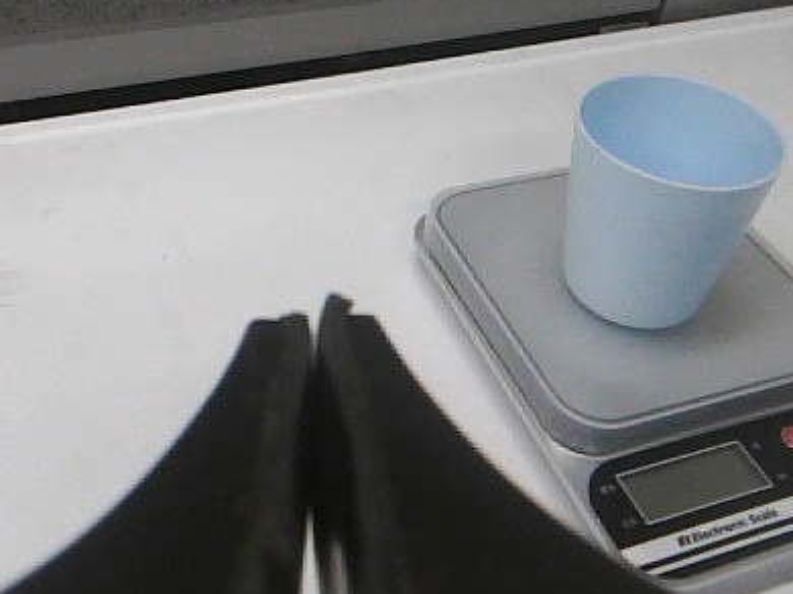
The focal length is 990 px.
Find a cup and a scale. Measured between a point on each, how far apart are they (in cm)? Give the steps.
Cup: at (678, 157), depth ≈ 41.9 cm
Scale: at (726, 452), depth ≈ 38.0 cm
Difference in the image plane ≈ 11.1 cm
Depth difference = 41.9 - 38.0 = 3.9 cm
Total distance = √(difference in the image plane² + depth difference²) = √(11.1² + 3.9²) = 11.8 cm
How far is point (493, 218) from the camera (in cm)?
46.4
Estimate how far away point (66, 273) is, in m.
0.47
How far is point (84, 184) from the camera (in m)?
0.53
